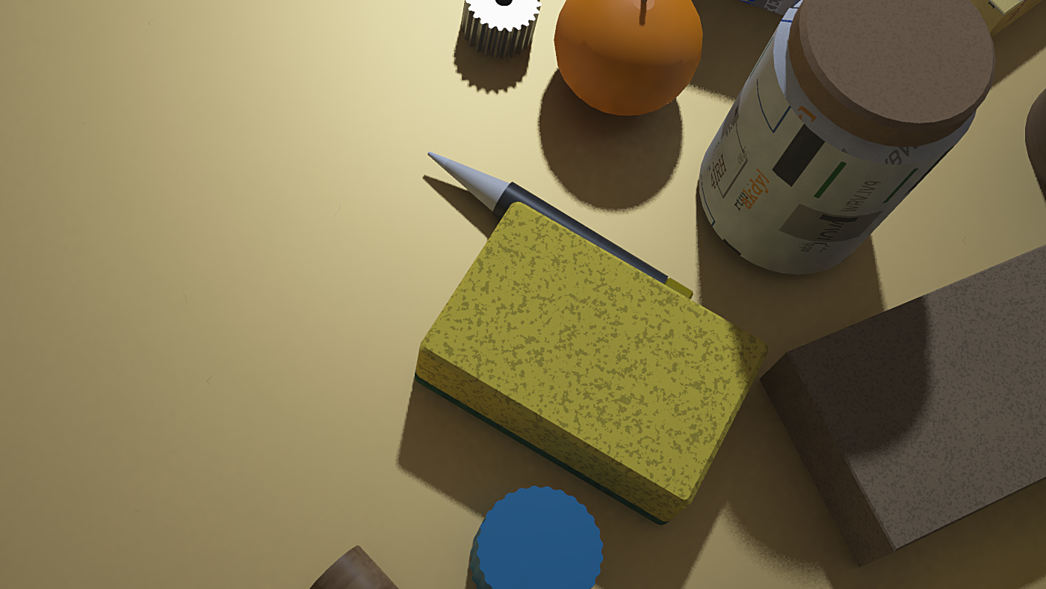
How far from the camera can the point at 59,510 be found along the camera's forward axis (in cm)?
44.6

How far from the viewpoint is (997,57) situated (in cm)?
58.5

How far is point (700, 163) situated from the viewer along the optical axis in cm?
54.0

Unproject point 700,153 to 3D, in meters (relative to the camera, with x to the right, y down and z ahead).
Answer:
(0.078, -0.062, 0.542)

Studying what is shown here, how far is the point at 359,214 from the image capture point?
507 mm

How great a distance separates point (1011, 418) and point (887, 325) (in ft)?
0.192

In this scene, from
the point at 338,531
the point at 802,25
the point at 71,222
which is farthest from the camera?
the point at 71,222

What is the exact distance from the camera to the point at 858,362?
0.475 metres

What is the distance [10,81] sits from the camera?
50.8 cm

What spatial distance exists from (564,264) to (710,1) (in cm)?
17.7

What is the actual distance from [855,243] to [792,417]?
7.6 cm

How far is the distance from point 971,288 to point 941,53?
0.113 meters

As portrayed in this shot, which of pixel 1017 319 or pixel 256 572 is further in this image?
pixel 1017 319

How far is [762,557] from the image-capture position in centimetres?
47.6

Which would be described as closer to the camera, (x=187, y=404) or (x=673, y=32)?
(x=187, y=404)

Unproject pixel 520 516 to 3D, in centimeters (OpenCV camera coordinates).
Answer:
(-0.1, 8.0, 44.3)

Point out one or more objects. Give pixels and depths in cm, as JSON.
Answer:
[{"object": "jar", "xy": [842, 125], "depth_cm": 42.1}]

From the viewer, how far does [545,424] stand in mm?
448
